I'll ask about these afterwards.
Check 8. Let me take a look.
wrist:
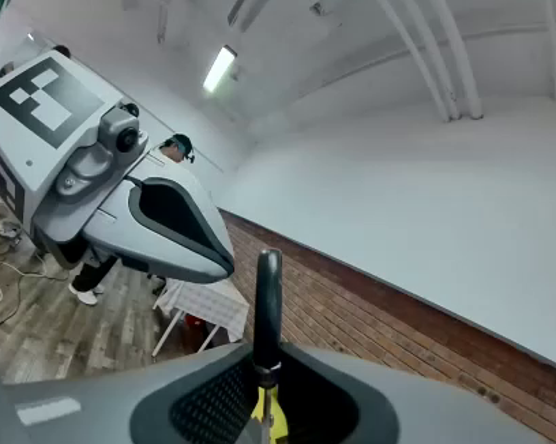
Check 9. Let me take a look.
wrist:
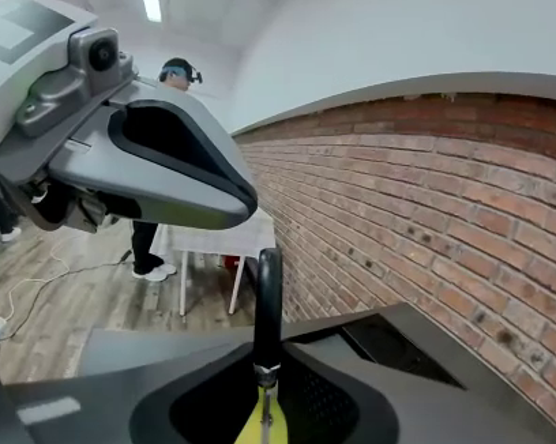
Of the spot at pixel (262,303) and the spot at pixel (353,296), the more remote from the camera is the spot at pixel (353,296).
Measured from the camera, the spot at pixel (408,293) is 0.61 m away.
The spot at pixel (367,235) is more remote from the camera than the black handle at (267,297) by 0.73 m.
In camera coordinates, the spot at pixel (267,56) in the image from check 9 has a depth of 1.99 m.
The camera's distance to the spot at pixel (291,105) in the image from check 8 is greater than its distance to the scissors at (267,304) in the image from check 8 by 2.94 m.
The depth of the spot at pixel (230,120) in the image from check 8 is 4.30 m.
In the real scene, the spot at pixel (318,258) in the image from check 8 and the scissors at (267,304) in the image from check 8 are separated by 1.68 m, point to point.
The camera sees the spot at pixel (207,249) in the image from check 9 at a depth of 1.19 m.
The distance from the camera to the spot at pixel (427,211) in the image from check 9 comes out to 0.61 m.
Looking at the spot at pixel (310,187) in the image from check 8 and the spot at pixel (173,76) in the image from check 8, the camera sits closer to the spot at pixel (310,187) in the image from check 8.
